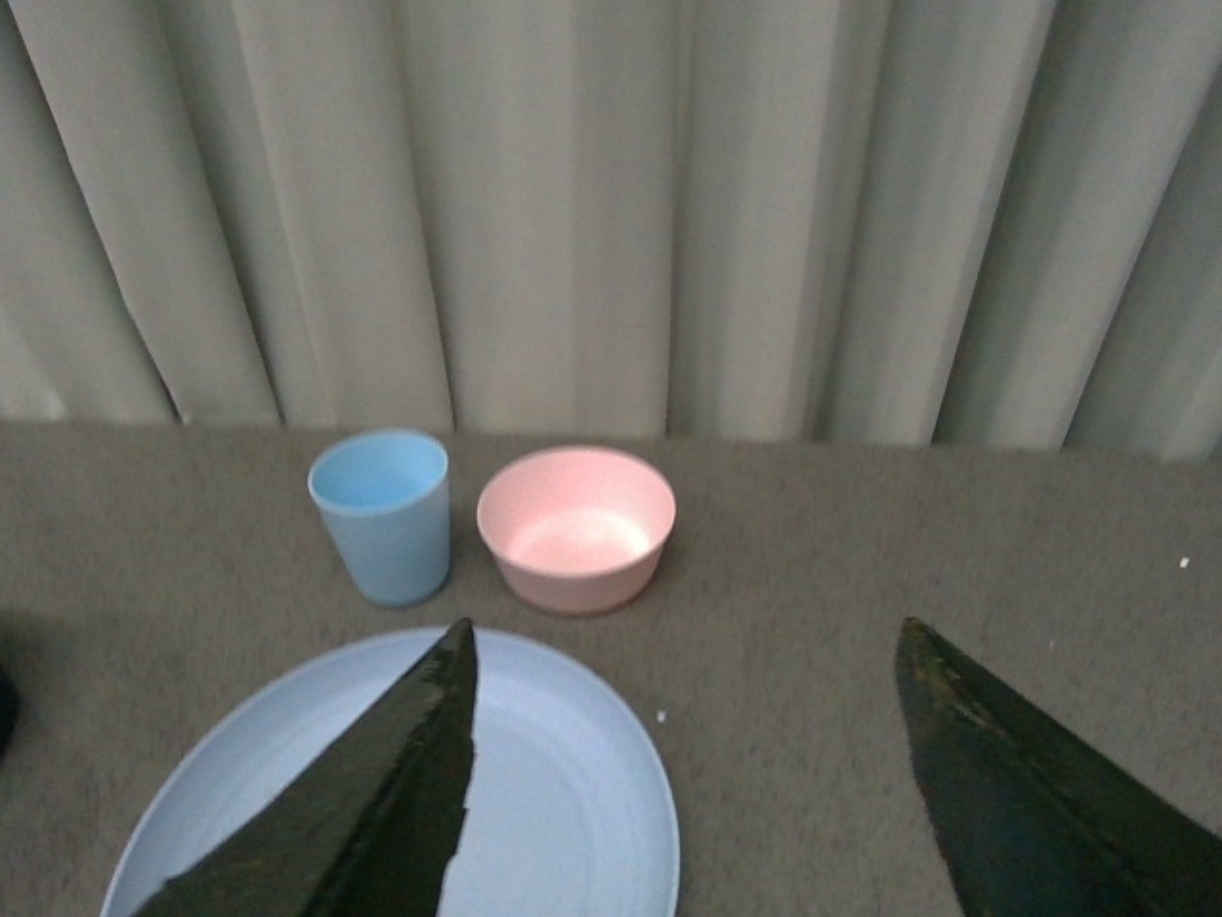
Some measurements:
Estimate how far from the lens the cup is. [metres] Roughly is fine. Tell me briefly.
About 0.46 m from the camera.
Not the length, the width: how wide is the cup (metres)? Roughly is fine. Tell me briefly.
Around 0.07 m across.
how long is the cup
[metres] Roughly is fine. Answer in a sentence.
That's around 0.10 m.
